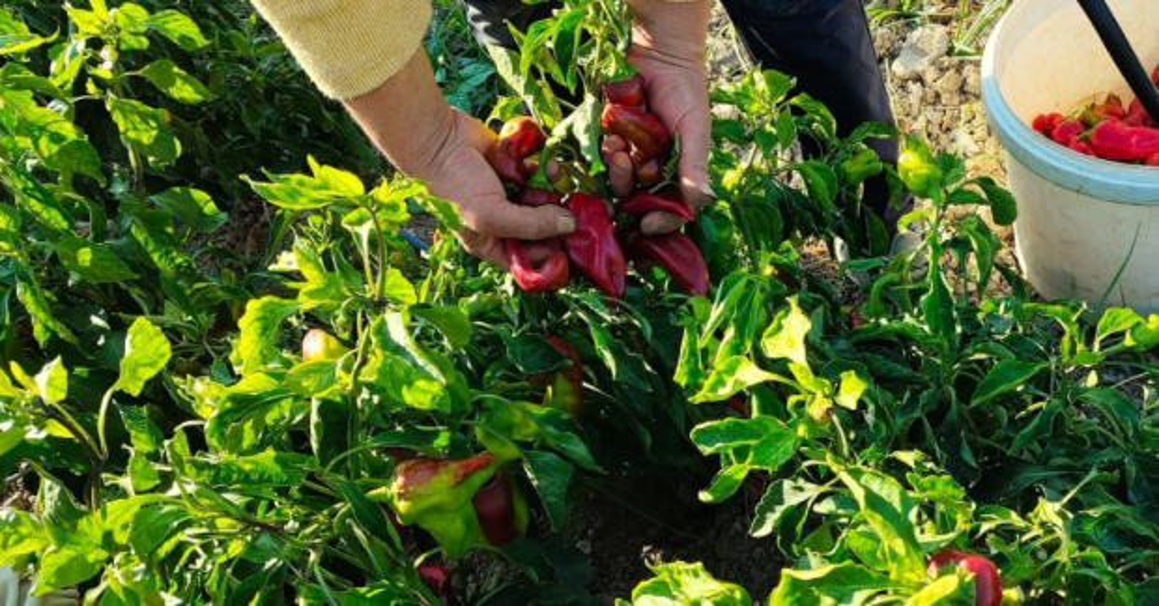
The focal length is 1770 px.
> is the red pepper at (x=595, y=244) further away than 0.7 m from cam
yes
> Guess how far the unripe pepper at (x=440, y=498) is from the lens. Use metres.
1.17
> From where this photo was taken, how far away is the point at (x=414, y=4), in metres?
1.25
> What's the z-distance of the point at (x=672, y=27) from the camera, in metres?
1.35
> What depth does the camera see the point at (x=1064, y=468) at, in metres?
1.23
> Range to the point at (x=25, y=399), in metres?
1.16
